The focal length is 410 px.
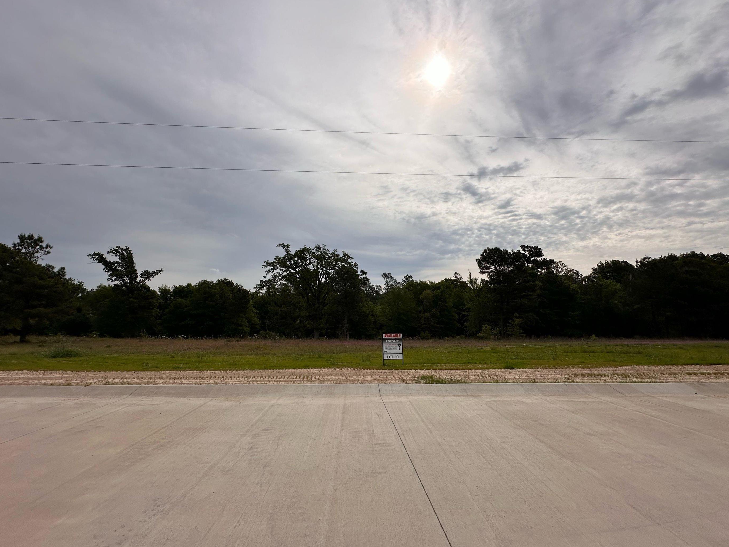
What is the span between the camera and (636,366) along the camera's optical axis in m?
15.6

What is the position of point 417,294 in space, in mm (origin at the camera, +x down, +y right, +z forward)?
(3882, 9595, 74499)

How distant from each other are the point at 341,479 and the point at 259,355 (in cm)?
1670

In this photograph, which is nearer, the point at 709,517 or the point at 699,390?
the point at 709,517

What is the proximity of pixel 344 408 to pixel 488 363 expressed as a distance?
9.61 m

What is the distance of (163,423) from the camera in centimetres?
754

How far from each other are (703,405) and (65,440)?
1266 centimetres

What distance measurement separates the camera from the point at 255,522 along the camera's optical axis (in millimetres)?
4028

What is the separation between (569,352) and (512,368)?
907cm

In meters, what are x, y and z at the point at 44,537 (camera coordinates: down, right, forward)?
(2.43, -2.95, 3.75)

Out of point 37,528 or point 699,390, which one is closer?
point 37,528

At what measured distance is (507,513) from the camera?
4.29m

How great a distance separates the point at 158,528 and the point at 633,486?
526 cm

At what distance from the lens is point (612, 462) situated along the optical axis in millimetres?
5752

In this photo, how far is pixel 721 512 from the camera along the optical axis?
4.37m

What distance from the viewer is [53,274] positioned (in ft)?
126

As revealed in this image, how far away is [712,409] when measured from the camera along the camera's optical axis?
9.02m

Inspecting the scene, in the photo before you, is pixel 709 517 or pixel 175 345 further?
pixel 175 345

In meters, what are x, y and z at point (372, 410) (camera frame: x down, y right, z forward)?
(2.87, 0.17, 8.63)

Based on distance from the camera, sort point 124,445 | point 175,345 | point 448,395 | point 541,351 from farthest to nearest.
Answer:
point 175,345 > point 541,351 > point 448,395 > point 124,445

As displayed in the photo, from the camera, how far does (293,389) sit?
10.6m

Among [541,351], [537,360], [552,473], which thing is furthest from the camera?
[541,351]

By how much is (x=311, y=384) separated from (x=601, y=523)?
7.88 m
